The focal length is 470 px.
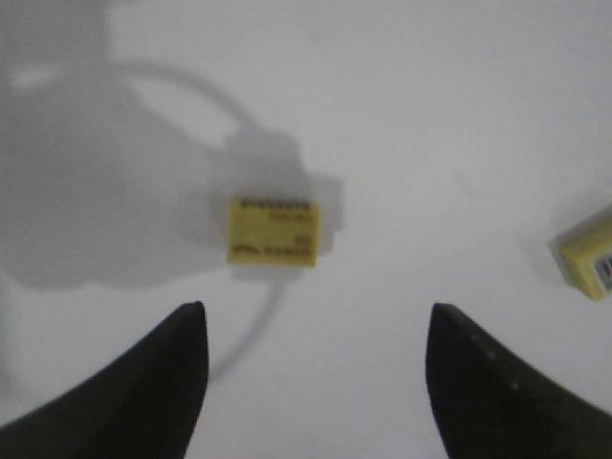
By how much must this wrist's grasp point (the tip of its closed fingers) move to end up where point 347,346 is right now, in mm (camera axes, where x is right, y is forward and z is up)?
(14, 70, -23)

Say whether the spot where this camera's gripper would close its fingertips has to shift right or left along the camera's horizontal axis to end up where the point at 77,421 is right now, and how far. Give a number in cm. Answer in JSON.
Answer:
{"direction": "left", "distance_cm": 3.5}

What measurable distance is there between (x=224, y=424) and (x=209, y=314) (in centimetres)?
5.1

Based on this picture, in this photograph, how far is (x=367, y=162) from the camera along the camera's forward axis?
16.9 centimetres

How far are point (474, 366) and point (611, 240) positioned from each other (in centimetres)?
11.7

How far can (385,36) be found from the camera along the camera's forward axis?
0.157 metres

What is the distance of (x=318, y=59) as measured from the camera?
0.158 m

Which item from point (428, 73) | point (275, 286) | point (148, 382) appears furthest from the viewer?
point (275, 286)

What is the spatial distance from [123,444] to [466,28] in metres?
0.152

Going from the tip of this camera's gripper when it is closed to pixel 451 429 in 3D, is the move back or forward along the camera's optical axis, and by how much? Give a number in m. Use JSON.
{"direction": "back", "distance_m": 0.018}

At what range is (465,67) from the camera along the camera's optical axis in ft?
0.529

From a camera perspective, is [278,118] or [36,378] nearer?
[278,118]

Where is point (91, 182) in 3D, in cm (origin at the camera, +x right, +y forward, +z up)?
(-7.5, 16.6, 1.0)

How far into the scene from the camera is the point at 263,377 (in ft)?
0.632

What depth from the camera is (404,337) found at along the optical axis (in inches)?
7.50

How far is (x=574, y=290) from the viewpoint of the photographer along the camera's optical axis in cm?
18.9

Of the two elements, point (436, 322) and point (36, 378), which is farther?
point (36, 378)

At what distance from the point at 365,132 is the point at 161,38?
75 mm

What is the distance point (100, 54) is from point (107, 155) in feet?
0.108

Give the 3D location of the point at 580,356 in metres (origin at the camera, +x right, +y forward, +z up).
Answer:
(0.114, 0.198, -0.060)

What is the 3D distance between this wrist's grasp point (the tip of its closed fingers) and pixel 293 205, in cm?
6.1

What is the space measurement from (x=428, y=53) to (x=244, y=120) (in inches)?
2.62

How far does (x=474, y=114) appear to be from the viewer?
16.6 cm

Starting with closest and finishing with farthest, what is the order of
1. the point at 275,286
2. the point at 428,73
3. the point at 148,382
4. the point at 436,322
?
the point at 148,382 < the point at 436,322 < the point at 428,73 < the point at 275,286

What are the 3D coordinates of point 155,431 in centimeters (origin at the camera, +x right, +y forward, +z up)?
(-2.7, 8.6, -4.0)

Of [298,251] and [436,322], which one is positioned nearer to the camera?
[436,322]

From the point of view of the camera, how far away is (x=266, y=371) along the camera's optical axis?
192 millimetres
